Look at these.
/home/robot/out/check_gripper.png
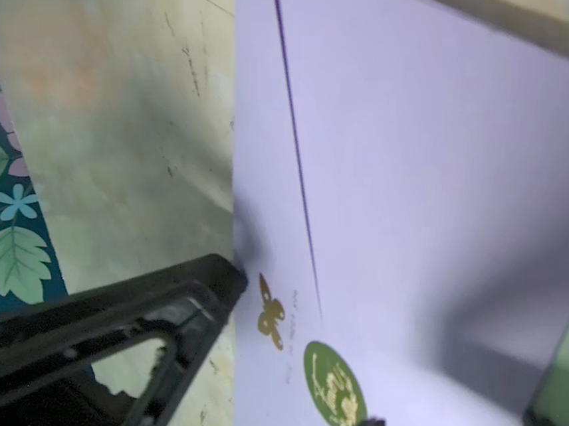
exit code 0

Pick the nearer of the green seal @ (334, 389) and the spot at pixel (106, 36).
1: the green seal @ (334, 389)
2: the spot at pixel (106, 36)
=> 1: the green seal @ (334, 389)
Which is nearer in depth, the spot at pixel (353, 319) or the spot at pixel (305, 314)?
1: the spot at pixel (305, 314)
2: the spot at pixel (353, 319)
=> 2: the spot at pixel (353, 319)
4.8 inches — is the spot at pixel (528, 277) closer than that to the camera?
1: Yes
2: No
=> 1: Yes
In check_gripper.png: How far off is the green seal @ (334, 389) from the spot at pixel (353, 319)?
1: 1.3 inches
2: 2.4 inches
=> 1: 1.3 inches
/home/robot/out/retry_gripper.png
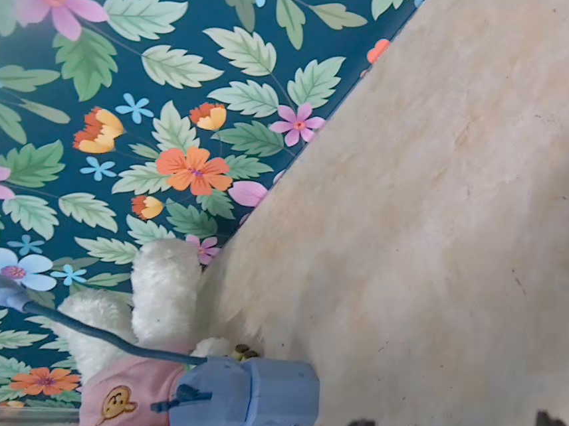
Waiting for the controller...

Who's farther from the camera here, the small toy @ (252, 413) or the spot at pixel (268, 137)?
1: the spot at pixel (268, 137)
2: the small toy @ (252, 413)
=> 1: the spot at pixel (268, 137)
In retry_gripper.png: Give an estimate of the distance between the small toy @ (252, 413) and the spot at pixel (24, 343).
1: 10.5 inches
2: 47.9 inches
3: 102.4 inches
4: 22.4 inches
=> 4: 22.4 inches
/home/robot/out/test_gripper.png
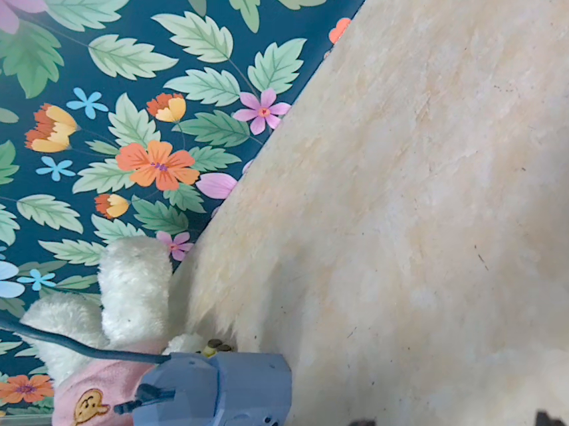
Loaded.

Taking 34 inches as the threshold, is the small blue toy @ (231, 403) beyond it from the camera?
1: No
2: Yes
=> 1: No
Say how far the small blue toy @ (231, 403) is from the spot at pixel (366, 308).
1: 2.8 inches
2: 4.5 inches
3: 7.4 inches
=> 2: 4.5 inches
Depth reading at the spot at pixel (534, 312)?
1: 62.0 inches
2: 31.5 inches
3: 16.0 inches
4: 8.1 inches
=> 4: 8.1 inches
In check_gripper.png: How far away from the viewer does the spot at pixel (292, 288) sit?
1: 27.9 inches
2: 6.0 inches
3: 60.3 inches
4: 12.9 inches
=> 2: 6.0 inches
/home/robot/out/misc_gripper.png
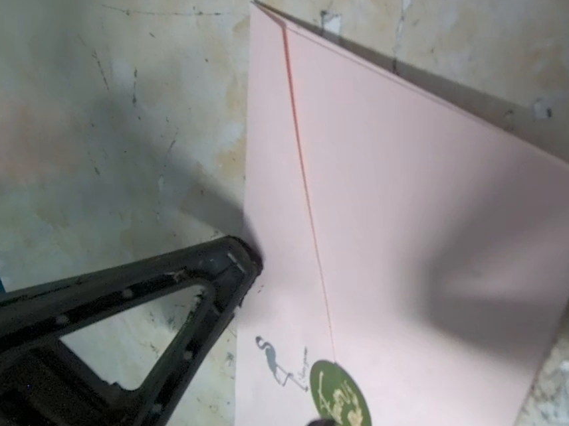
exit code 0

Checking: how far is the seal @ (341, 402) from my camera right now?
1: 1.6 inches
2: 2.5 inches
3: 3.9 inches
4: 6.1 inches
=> 4: 6.1 inches
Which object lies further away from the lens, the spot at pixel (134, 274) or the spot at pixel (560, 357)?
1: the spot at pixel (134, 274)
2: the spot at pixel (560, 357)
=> 1: the spot at pixel (134, 274)
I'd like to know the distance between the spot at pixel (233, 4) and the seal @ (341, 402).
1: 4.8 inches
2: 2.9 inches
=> 1: 4.8 inches
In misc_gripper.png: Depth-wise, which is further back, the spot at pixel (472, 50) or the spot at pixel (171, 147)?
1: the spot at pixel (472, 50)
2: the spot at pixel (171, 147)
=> 2: the spot at pixel (171, 147)
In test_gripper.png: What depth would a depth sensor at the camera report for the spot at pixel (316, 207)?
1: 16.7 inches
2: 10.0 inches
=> 1: 16.7 inches
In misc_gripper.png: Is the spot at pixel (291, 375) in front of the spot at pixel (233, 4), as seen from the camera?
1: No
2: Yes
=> 1: No
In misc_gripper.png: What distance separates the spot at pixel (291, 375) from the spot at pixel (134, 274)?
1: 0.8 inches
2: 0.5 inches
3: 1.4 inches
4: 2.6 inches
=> 4: 2.6 inches
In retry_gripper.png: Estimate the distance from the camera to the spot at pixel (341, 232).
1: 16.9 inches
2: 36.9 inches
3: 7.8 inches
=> 1: 16.9 inches
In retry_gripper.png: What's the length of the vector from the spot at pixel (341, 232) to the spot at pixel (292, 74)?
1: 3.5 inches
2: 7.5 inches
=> 2: 7.5 inches
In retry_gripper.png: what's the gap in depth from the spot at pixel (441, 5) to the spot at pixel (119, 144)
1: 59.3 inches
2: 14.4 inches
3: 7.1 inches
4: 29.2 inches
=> 3: 7.1 inches
